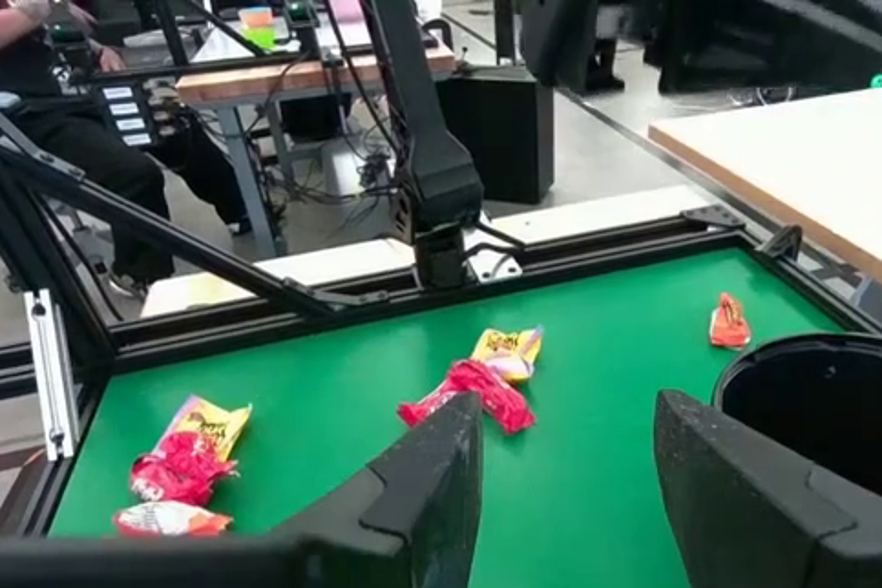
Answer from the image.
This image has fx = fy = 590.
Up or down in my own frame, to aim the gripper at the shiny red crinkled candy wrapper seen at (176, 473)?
down
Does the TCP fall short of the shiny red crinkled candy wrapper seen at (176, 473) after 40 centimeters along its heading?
no
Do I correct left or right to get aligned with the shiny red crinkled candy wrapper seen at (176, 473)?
left
